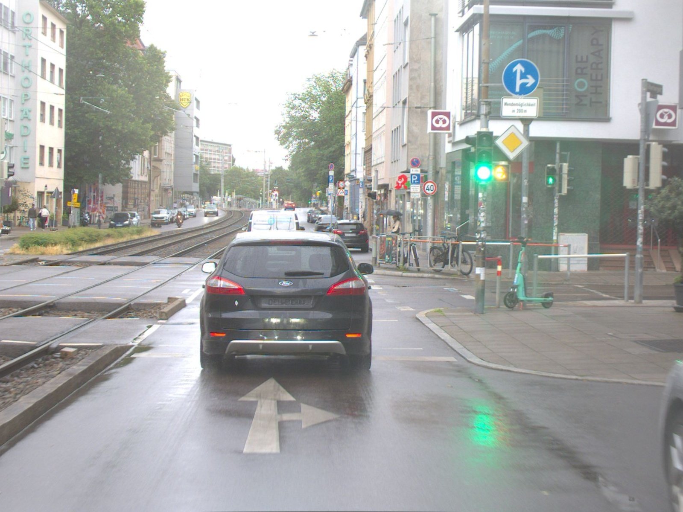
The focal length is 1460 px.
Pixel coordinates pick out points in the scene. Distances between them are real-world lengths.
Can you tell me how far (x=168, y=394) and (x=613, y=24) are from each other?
30.7 meters

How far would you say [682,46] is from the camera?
4124 cm

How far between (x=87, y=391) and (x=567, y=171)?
29778 millimetres

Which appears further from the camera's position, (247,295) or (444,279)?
(444,279)

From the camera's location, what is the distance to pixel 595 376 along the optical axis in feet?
49.2

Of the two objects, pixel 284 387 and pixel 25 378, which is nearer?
pixel 284 387

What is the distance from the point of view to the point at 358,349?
14203mm

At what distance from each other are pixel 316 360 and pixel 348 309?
1040mm

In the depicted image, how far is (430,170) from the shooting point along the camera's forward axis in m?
59.2

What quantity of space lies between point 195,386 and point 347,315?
1.63 m

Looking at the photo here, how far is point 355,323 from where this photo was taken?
46.7 feet

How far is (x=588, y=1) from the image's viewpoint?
41.0m

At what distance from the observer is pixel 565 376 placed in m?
15.0

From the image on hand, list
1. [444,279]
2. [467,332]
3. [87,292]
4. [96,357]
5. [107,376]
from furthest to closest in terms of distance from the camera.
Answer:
[444,279], [87,292], [467,332], [96,357], [107,376]

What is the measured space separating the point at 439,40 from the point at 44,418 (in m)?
49.3

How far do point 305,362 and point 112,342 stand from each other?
16.4 feet

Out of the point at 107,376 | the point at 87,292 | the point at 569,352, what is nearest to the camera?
the point at 107,376

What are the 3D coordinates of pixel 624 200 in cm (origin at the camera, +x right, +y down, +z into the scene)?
(855, -166, 4428)

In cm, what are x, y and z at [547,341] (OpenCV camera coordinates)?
(263, 109, 1875)

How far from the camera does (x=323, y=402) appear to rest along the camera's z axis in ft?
46.1

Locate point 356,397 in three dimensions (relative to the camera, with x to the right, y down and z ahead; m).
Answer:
(0.14, 1.37, 14.20)

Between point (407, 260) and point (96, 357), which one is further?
point (407, 260)

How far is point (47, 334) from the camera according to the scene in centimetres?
1937
